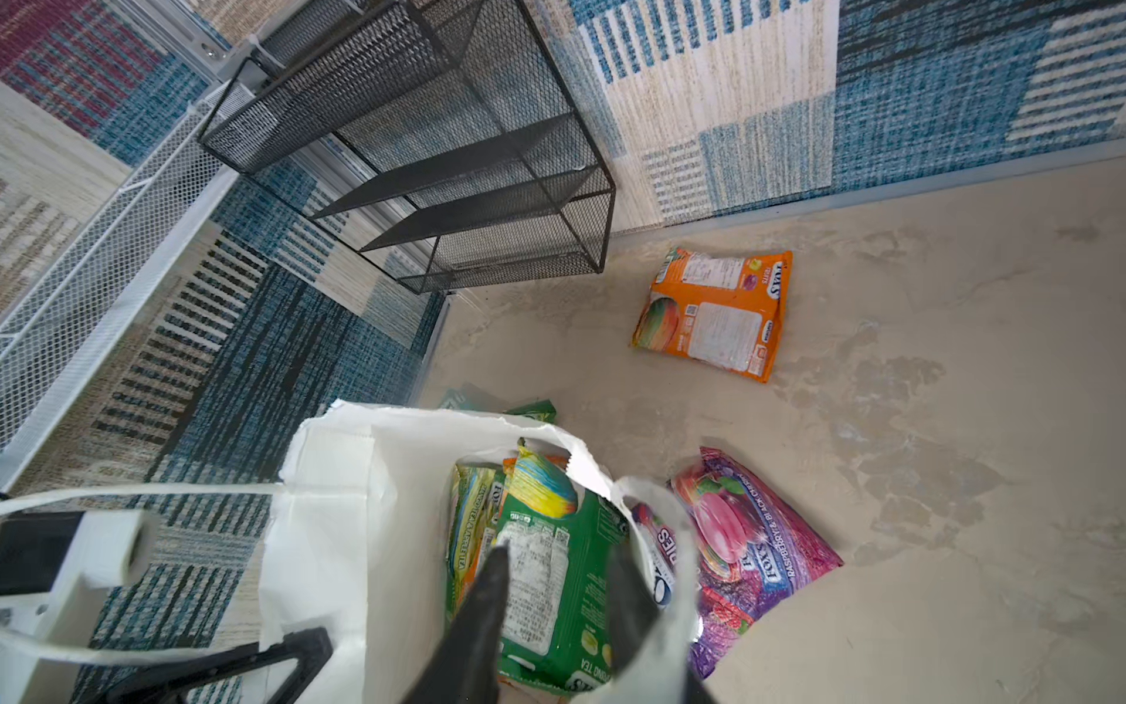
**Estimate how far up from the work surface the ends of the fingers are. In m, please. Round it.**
0.32 metres

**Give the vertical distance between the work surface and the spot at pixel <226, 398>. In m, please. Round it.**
0.21 metres

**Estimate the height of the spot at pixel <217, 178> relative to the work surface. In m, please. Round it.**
0.35 metres

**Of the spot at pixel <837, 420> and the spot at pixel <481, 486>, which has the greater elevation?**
The spot at pixel <481, 486>

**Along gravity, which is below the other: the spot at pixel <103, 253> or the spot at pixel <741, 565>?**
The spot at pixel <741, 565>

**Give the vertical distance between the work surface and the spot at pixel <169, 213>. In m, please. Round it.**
0.36 metres

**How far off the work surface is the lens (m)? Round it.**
0.41 metres

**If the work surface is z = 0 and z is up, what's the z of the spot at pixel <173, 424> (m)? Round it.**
0.24 metres

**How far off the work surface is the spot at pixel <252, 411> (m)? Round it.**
0.18 metres

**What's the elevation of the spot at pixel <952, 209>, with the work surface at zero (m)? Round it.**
0.00 metres

